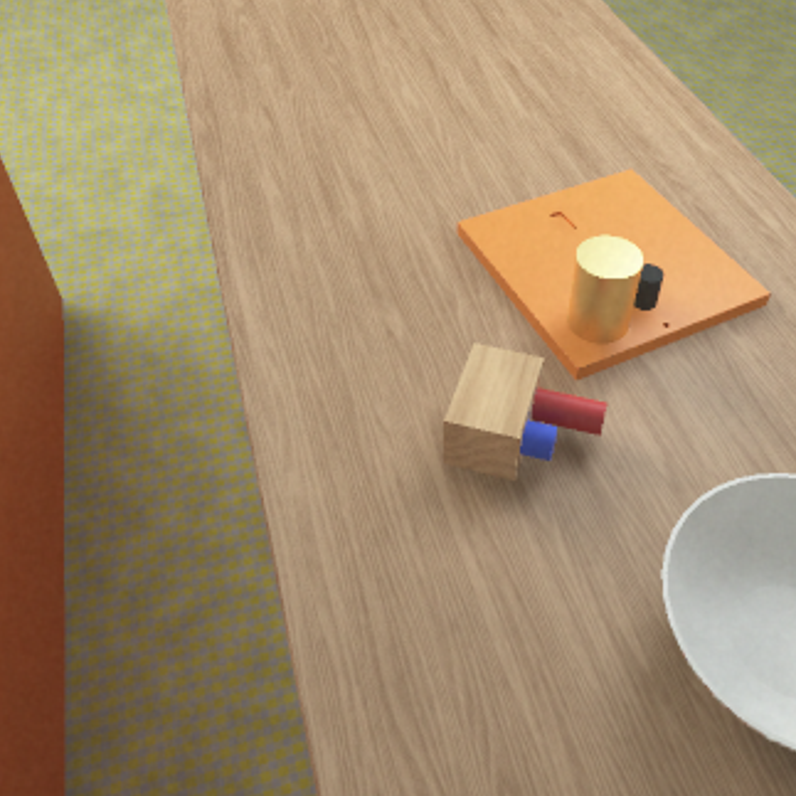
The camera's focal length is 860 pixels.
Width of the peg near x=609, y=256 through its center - 0.051 m
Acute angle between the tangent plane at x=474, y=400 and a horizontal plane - 0°
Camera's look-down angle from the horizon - 49°
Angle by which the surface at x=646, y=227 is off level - 0°
